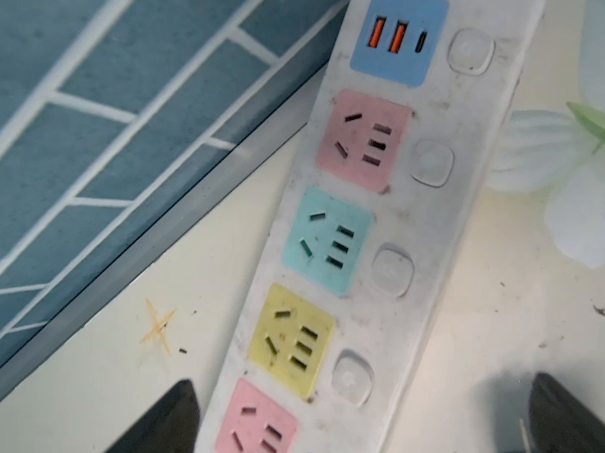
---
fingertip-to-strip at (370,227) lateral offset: Right 0.3 in.
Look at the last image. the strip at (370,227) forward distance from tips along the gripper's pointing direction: 2.6 in.
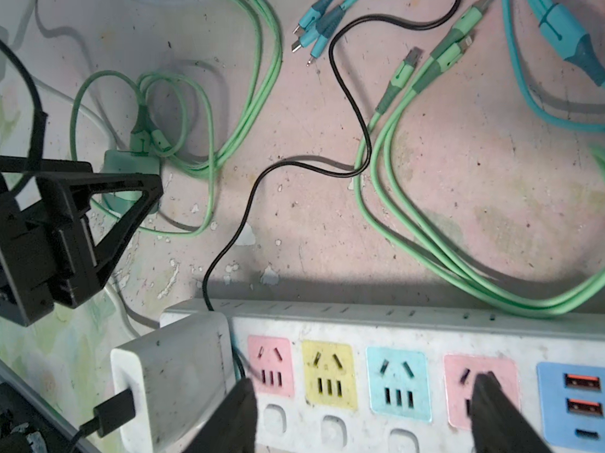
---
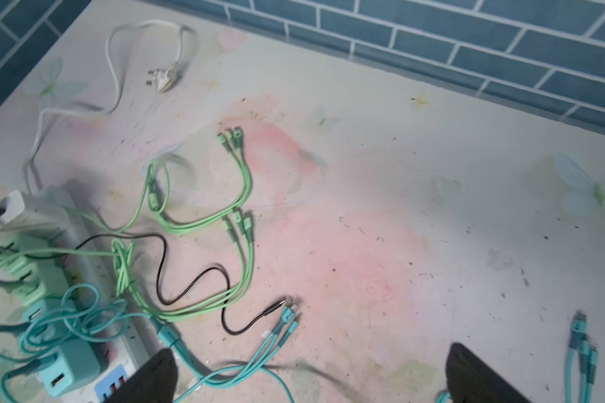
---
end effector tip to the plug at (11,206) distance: 15.2 in.
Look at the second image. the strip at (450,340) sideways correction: Right 1.8 in.
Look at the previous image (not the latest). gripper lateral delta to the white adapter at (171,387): Left 3.9 in.
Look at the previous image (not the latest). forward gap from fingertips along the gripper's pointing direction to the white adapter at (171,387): 2.8 in.
